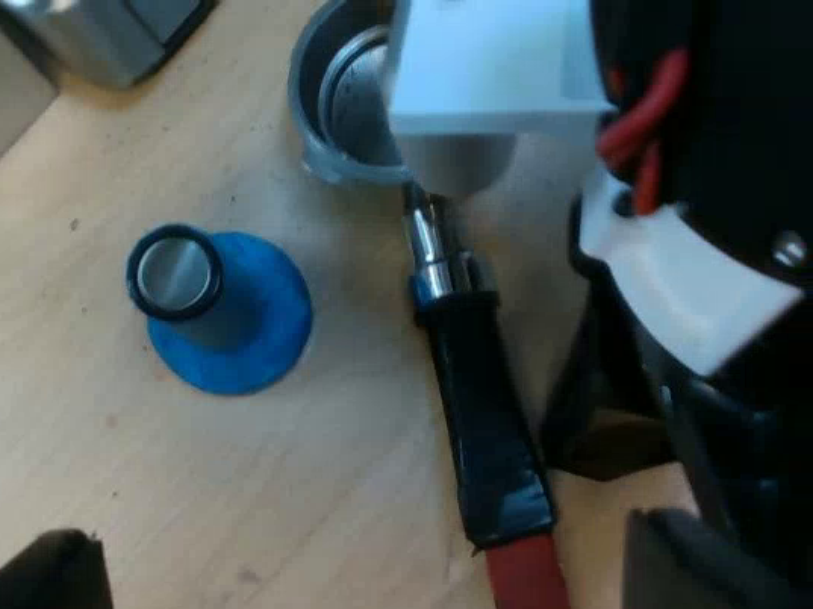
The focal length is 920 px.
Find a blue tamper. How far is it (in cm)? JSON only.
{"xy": [226, 302], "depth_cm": 22.9}
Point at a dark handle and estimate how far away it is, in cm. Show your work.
Pixel: (501, 480)
Edge pixels: (454, 298), (514, 537)
Size in pixels = √((514 − 454)² + (537 − 298)²) = 246 px
True size ≈ 6.9 cm
Distance from the camera = focal length × true size / size in pixels = 920 × 6.9 / 246 = 25.8 cm
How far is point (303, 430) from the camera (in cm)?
28.6
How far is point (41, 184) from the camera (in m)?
0.30
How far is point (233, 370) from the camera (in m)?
0.27
